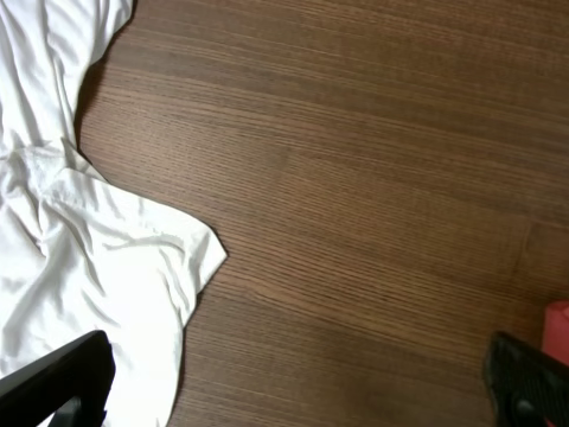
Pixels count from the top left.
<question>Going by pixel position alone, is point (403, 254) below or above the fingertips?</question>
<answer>Above</answer>
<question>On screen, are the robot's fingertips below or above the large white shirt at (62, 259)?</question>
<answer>Below</answer>
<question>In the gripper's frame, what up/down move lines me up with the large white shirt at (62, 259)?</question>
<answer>Down by 5.6 centimetres</answer>
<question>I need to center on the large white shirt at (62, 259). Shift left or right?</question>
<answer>Left</answer>
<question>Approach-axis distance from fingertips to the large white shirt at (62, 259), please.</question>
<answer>Around 12.8 centimetres</answer>
